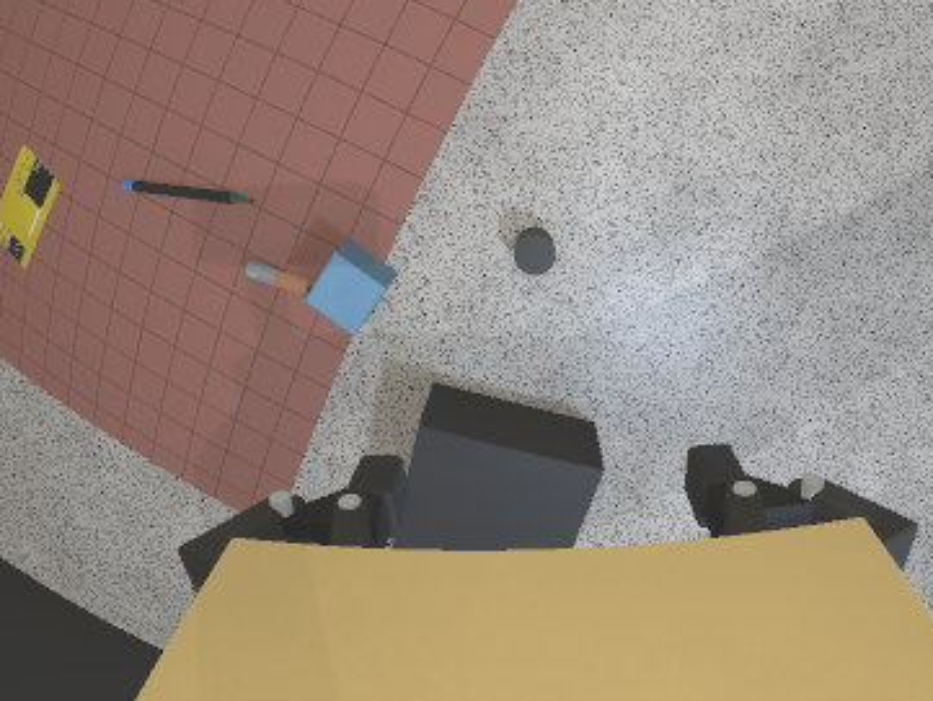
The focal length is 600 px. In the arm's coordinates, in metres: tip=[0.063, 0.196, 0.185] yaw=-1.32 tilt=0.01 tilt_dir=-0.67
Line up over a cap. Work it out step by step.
Cap: at (533, 252)
Going straight down, the gripper lands at: (535, 255)
Gap right in the picture ≈ -0.001 m
Gap up in the picture ≈ 0.002 m
Picture right, in the arm's axes = (cos(yaw), sin(yaw)) = (cos(-1.32), sin(-1.32)) = (0.248, -0.969)
Picture up, in the arm's axes = (-sin(yaw), cos(yaw)) = (0.969, 0.248)
Move = gap right * picture right + gap up * picture up = -0.001 * (0.248, -0.969) + 0.002 * (0.969, 0.248) = (0.002, 0.001) m
Goal = tip + move = (0.063, 0.196) + (0.002, 0.001) = (0.065, 0.197) m
Length of the move = sqrt(0.002^2 + 0.001^2) = 0.002 m
Lined up to begin with (within 0.02 m)? 0.002 < 0.02, so yes
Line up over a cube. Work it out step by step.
Cube: at (350, 285)
Going straight down, the gripper lands at: (535, 255)
Gap right in the picture ≈ -0.106 m
Gap up in the picture ≈ -0.009 m
Picture right, in the arm's axes = (cos(yaw), sin(yaw)) = (cos(-1.32), sin(-1.32)) = (0.248, -0.969)
Picture up, in the arm's axes = (-sin(yaw), cos(yaw)) = (0.969, 0.248)
Move = gap right * picture right + gap up * picture up = -0.106 * (0.248, -0.969) + (-0.009) * (0.969, 0.248) = (-0.035, 0.100) m
Goal = tip + move = (0.063, 0.196) + (-0.035, 0.100) = (0.028, 0.296) m
Length of the move = sqrt((-0.035)^2 + 0.100^2) = 0.106 m
Lined up to begin with (within 0.02 m)? 0.106 >= 0.02, so no
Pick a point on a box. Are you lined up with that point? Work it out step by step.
Box: at (497, 474)
Going straight down, the gripper lands at: (535, 255)
Gap right in the picture ≈ -0.028 m
Gap up in the picture ≈ -0.121 m
Picture right, in the arm's axes = (cos(yaw), sin(yaw)) = (cos(-1.32), sin(-1.32)) = (0.248, -0.969)
Picture up, in the arm's axes = (-sin(yaw), cos(yaw)) = (0.969, 0.248)
Move = gap right * picture right + gap up * picture up = -0.028 * (0.248, -0.969) + (-0.121) * (0.969, 0.248) = (-0.124, -0.003) m
Goal = tip + move = (0.063, 0.196) + (-0.124, -0.003) = (-0.061, 0.193) m
Length of the move = sqrt((-0.124)^2 + (-0.003)^2) = 0.124 m
Lined up (within 0.02 m)? 0.124 >= 0.02, so no
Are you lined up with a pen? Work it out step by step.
Pen: at (184, 192)
Going straight down, the gripper lands at: (535, 255)
Gap right in the picture ≈ -0.226 m
Gap up in the picture ≈ 0.052 m
Picture right, in the arm's axes = (cos(yaw), sin(yaw)) = (cos(-1.32), sin(-1.32)) = (0.248, -0.969)
Picture up, in the arm's axes = (-sin(yaw), cos(yaw)) = (0.969, 0.248)
Move = gap right * picture right + gap up * picture up = -0.226 * (0.248, -0.969) + 0.052 * (0.969, 0.248) = (-0.006, 0.232) m
Goal = tip + move = (0.063, 0.196) + (-0.006, 0.232) = (0.057, 0.428) m
Length of the move = sqrt((-0.006)^2 + 0.232^2) = 0.232 m
Lined up (within 0.02 m)? 0.232 >= 0.02, so no
